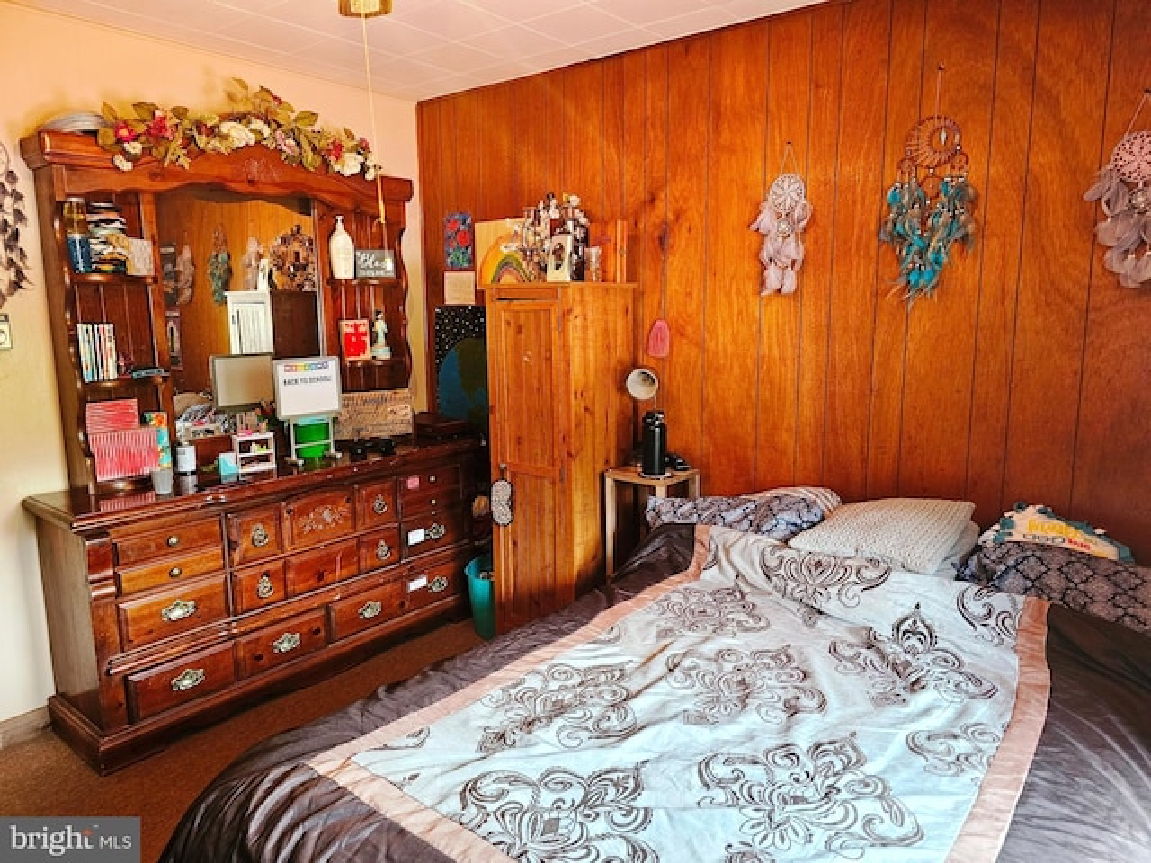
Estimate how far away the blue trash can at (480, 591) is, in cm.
352.0
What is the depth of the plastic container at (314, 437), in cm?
329.5
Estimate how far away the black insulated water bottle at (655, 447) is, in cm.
302.7
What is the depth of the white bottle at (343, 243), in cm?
351.2
